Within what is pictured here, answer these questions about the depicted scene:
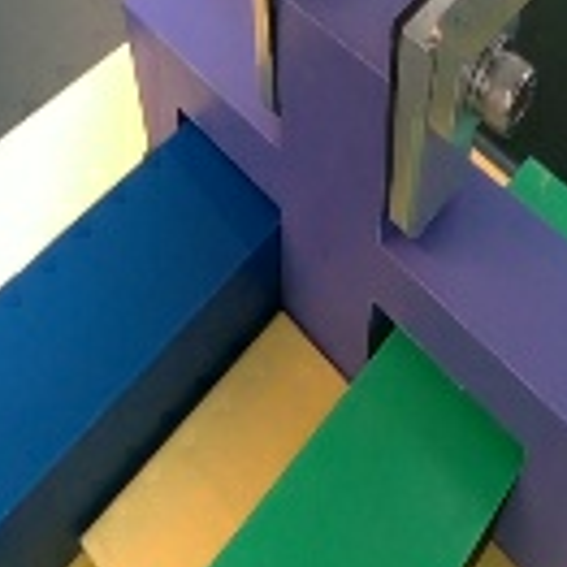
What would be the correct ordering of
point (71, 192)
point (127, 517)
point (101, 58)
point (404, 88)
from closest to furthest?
point (404, 88) → point (127, 517) → point (71, 192) → point (101, 58)

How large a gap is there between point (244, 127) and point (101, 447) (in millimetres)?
66

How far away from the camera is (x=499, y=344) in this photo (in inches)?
5.29

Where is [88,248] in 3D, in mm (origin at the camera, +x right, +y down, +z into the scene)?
(-48, -6, 168)

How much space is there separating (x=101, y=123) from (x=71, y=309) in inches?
3.05

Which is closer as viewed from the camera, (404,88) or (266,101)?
(404,88)

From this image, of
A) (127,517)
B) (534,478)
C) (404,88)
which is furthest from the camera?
(127,517)

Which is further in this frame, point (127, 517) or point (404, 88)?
point (127, 517)

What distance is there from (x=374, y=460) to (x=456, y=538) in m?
0.021

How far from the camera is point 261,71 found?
0.155 m

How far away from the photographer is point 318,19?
129mm

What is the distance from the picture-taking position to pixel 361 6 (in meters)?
0.130

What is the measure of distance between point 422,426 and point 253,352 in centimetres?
5.5

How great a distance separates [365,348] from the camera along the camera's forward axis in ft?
0.560

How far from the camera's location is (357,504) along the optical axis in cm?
14.2

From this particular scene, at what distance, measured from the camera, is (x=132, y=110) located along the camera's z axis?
22.7 centimetres

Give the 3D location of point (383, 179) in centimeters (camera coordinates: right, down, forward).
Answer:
(2.0, -1.6, 13.5)

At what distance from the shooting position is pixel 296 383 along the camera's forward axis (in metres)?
0.184

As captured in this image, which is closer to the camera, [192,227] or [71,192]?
[192,227]

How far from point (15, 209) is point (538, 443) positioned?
0.157m

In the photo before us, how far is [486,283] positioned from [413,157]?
0.098ft

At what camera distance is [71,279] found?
6.48 inches

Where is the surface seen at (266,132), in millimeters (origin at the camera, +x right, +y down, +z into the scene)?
(-4, -27, 161)
